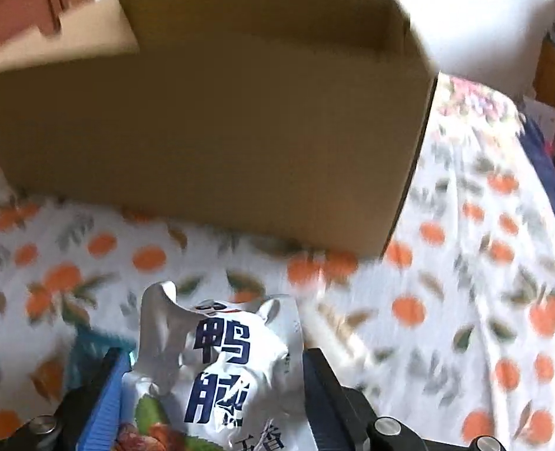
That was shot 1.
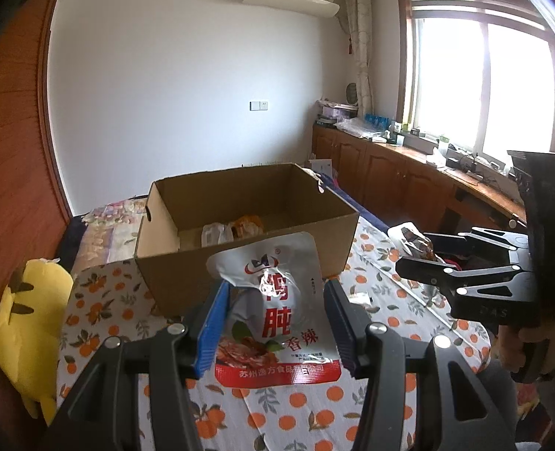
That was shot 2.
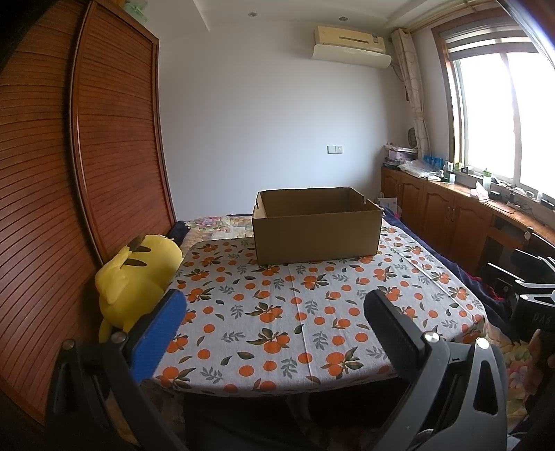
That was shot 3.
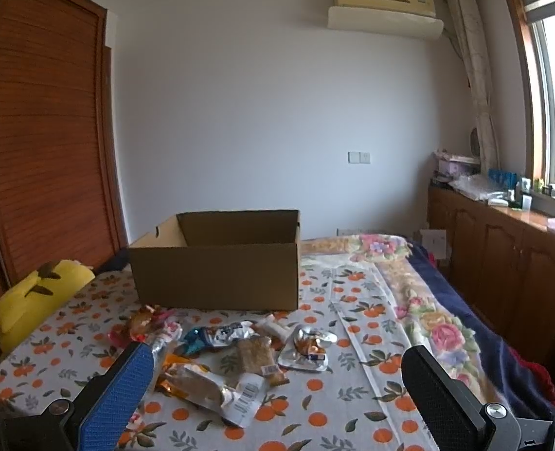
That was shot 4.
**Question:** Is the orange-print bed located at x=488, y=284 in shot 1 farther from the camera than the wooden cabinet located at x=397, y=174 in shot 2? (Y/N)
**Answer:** N

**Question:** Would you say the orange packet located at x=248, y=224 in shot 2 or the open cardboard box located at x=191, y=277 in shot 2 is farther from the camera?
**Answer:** The orange packet

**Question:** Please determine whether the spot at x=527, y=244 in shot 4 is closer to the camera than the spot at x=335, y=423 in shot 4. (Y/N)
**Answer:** N

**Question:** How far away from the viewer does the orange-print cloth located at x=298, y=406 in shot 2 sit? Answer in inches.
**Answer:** Approx. 7.6 inches

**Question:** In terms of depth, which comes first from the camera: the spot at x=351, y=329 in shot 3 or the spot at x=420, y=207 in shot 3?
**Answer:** The spot at x=351, y=329 in shot 3

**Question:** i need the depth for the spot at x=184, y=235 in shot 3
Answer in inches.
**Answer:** Approx. 45.0 inches

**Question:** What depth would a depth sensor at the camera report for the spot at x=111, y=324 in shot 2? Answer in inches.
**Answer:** Approx. 10.0 inches

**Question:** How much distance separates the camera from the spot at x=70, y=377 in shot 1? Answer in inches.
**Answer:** Approx. 5.6 inches

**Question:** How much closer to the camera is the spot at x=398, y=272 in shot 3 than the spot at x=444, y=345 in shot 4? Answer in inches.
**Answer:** 11.0 inches

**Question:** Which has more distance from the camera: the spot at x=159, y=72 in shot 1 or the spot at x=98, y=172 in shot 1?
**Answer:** The spot at x=98, y=172 in shot 1

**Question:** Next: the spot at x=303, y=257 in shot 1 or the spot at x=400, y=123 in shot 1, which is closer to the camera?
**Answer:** The spot at x=400, y=123 in shot 1

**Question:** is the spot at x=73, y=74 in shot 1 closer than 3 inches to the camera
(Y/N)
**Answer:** N

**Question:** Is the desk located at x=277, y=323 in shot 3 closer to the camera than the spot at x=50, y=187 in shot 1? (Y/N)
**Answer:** N

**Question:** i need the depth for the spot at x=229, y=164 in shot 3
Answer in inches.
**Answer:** Approx. 82.8 inches

